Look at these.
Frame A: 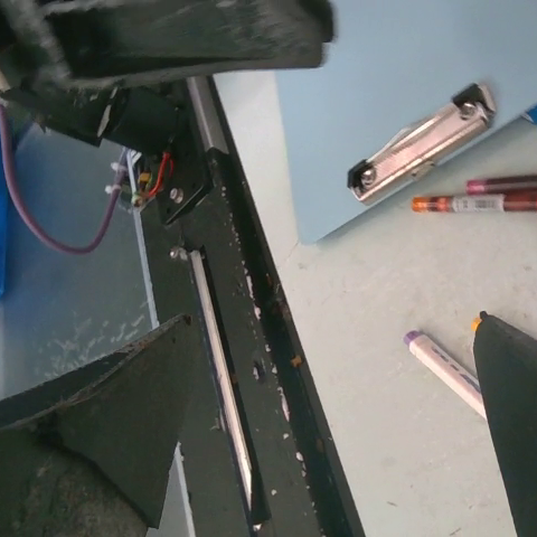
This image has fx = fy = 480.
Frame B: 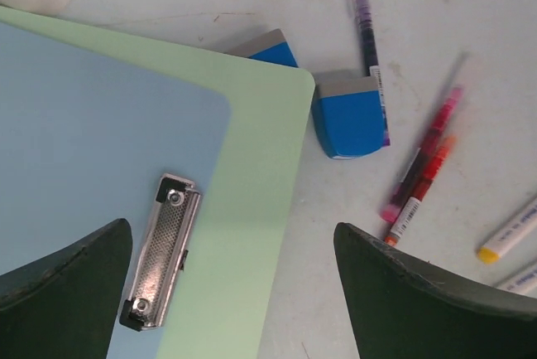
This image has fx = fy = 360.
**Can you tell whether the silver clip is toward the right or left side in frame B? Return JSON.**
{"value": "left"}

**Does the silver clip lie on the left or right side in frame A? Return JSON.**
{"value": "right"}

